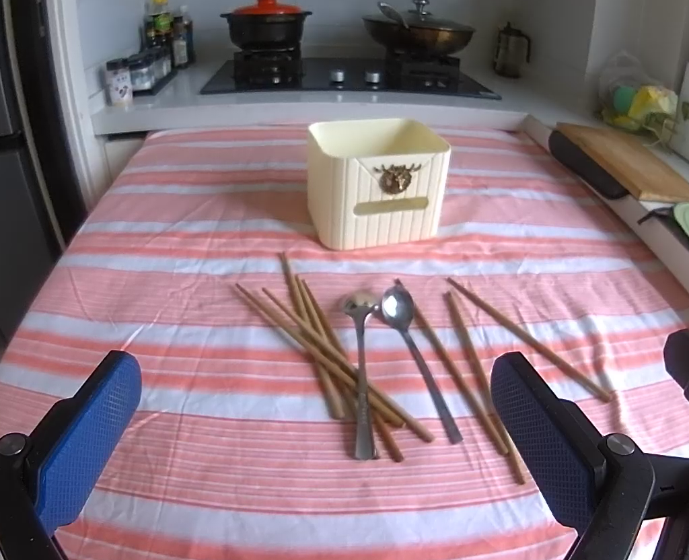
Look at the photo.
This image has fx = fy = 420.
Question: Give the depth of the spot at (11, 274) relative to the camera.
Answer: I'd estimate 0.935 m.

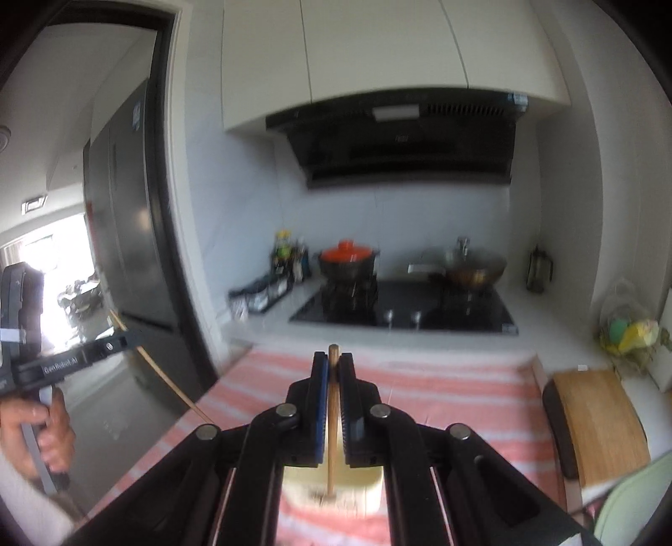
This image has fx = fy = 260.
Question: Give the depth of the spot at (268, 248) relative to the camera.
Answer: I'd estimate 1.172 m.

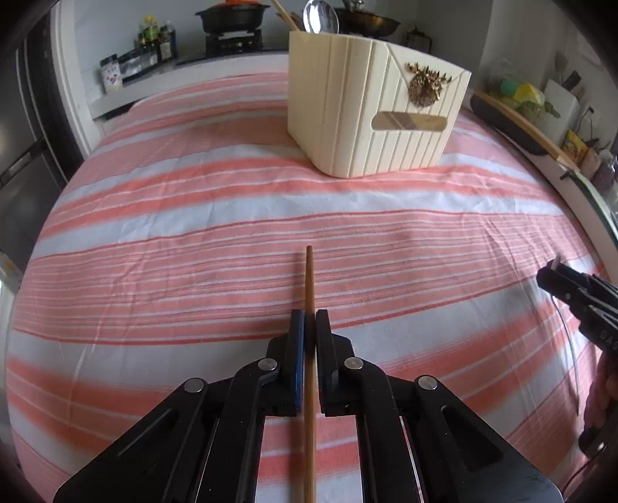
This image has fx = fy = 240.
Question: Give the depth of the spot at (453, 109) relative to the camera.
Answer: I'd estimate 0.169 m.

